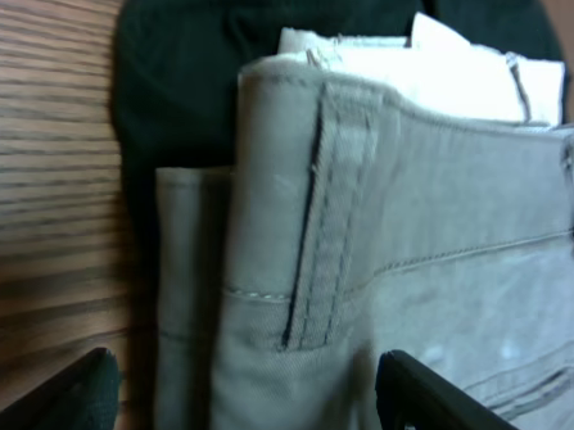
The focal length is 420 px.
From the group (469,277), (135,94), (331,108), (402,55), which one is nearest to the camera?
(331,108)

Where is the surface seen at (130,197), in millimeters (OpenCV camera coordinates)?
(-47, -5, 121)

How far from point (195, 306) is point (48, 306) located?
0.151 ft

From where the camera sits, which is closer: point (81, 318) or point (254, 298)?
point (254, 298)

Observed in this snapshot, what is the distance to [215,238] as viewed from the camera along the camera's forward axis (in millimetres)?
86

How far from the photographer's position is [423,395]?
7.4cm

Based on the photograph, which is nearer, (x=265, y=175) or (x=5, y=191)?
(x=265, y=175)

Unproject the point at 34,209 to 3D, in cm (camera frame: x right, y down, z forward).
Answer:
(-6.7, -0.1, 10.3)

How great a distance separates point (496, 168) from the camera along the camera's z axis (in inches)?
5.72

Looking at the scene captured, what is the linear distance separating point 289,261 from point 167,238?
0.03 meters

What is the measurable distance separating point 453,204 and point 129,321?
10.5 cm

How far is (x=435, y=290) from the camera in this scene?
0.14 metres

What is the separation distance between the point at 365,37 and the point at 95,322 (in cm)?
14.1

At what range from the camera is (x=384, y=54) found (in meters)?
0.16

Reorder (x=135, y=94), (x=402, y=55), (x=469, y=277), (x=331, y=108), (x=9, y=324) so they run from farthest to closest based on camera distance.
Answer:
(x=402, y=55)
(x=469, y=277)
(x=135, y=94)
(x=9, y=324)
(x=331, y=108)

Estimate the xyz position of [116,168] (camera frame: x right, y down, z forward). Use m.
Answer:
(-0.051, -0.014, 0.120)

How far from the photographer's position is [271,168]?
0.07 metres

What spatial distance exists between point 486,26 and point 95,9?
0.18 metres

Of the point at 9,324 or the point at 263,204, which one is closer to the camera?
the point at 263,204

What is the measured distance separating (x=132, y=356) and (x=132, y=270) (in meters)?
0.03

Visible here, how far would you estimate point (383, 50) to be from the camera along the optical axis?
0.527 feet

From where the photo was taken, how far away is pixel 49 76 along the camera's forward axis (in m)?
0.11

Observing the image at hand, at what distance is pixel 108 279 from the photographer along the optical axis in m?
0.12
